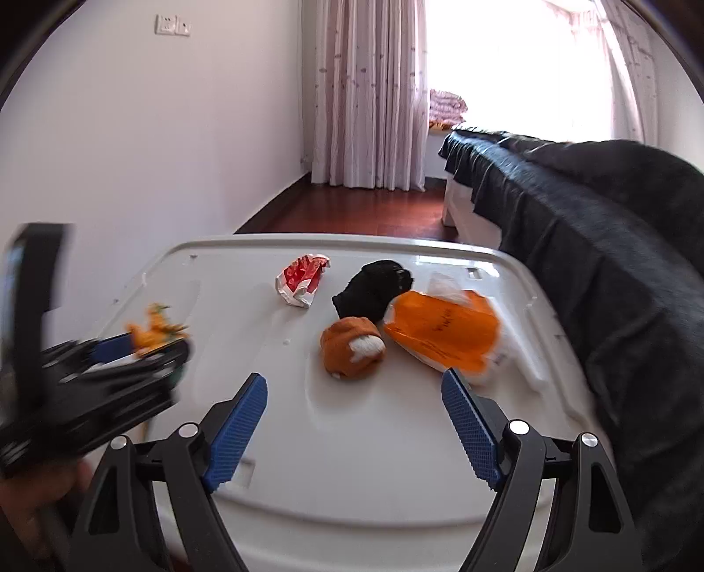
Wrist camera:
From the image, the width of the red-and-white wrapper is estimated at 4.5 cm.
